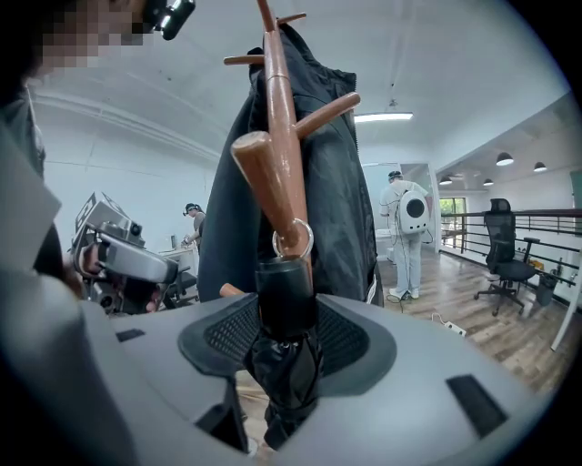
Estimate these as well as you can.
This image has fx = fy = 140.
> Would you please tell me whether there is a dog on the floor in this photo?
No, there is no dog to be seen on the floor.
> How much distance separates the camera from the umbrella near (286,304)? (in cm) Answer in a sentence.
By my estimate, the umbrella near (286,304) is 8.9 centimetres from the camera.
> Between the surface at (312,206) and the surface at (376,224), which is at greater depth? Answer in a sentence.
Between the surface at (312,206) and the surface at (376,224), the one lying at greater depth is the surface at (376,224).
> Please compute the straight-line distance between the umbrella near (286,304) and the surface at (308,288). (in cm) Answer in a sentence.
The distance from the umbrella near (286,304) to the surface at (308,288) is 1.9 centimetres.
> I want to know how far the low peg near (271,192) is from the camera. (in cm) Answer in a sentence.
The distance between the lens and the low peg near (271,192) is 6.9 centimetres.
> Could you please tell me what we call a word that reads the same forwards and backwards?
A palindrome
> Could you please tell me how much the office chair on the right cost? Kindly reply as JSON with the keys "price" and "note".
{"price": null, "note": "The price of the chair can't be told from the photo."}
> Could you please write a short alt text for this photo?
A wooden coat rack with a dark jacket on it stands in a bright white room, seen from a gripper's camera.
